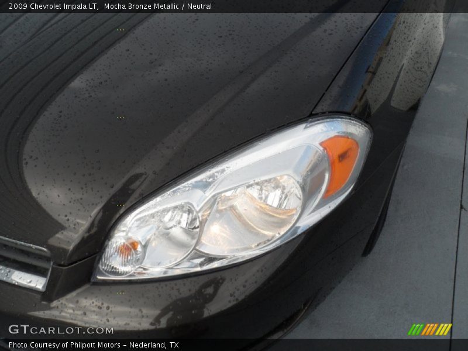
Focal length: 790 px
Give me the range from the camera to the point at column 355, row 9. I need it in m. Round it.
1.6 m.
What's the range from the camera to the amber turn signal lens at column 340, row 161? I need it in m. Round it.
1.4 m.
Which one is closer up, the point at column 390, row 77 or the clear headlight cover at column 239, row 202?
The clear headlight cover at column 239, row 202.
